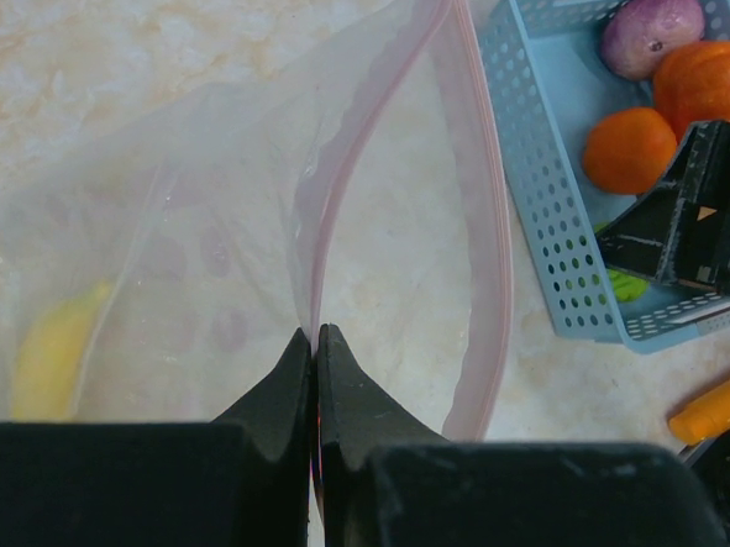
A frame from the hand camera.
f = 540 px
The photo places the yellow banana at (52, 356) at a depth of 13.8 inches.
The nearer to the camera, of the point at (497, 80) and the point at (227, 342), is the point at (227, 342).
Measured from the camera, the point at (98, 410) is 14.0 inches away.
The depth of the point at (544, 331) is 18.4 inches.
